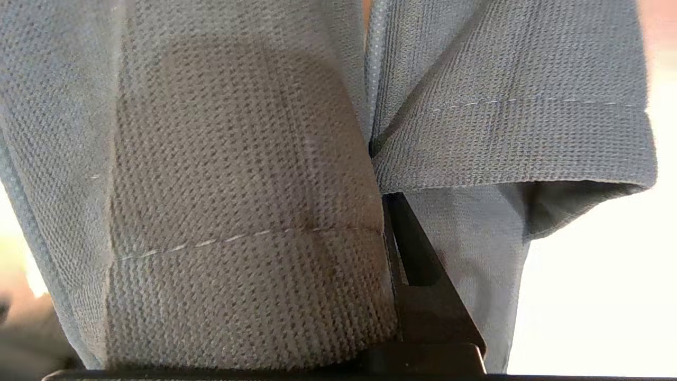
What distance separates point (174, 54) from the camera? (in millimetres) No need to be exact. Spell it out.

Sixty-eight millimetres.

